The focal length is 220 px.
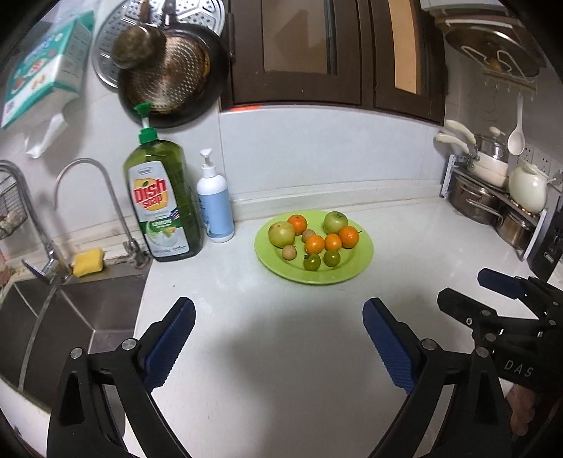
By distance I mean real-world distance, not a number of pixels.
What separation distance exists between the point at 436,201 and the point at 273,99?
60.5 cm

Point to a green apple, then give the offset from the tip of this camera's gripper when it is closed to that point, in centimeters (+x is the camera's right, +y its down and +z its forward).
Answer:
[335,222], offset (10.8, -6.7, 27.2)

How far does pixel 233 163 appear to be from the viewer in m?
0.436

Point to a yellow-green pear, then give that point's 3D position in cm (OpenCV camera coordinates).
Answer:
(282, 233), at (0.6, -1.0, 37.8)

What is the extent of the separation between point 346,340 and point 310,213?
297 mm

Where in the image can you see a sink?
(60,317)

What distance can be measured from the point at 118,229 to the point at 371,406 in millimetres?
600

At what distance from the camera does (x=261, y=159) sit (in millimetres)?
446

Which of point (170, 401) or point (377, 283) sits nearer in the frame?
point (170, 401)

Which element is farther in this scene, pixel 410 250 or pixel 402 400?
pixel 410 250

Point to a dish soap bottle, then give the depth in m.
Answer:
[163, 200], 0.314 m

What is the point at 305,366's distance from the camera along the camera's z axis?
22.3 centimetres

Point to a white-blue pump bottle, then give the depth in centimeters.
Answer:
(214, 208), 38.3 centimeters

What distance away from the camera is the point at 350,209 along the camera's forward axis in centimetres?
53.3

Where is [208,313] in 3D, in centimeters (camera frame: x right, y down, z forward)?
(-10.3, 10.8, 29.2)

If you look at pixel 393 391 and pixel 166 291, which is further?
pixel 166 291

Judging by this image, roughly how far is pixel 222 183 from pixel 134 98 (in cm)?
24.8

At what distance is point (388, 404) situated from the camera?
0.167 meters

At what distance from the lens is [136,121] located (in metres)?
0.316

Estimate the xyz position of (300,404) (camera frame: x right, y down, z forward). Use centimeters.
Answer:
(2.4, 17.9, 18.3)

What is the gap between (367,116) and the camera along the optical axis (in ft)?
1.422

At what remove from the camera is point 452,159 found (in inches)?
20.12

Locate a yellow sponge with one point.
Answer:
(88, 261)
